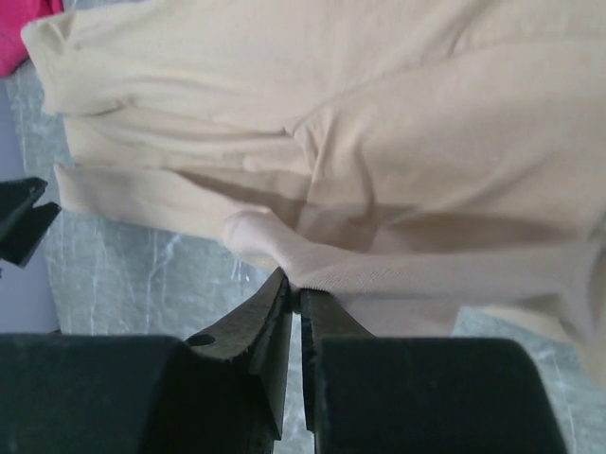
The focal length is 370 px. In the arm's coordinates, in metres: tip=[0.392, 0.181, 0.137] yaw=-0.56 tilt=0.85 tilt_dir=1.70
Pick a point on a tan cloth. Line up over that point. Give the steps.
Tan cloth: pixel (394, 150)
Where the gripper would land: (410, 216)
Gap right in the image ~ -0.015 m
Gap up in the image ~ 0.041 m
Image right, in the arm's axes = (cos(yaw), sin(yaw)) = (cos(-0.56), sin(-0.56)) = (0.847, -0.531)
Image up, in the arm's axes = (-sin(yaw), cos(yaw)) = (0.531, 0.847)
Move = gap right * image right + gap up * image up = -0.015 * (0.847, -0.531) + 0.041 * (0.531, 0.847) = (0.009, 0.043) m
Target = tip + move = (0.392, 0.181) + (0.009, 0.043) = (0.401, 0.224) m
Length of the move = sqrt(0.009**2 + 0.043**2) = 0.044 m
Lined up to begin with (within 0.02 m)? 0.044 >= 0.02, so no
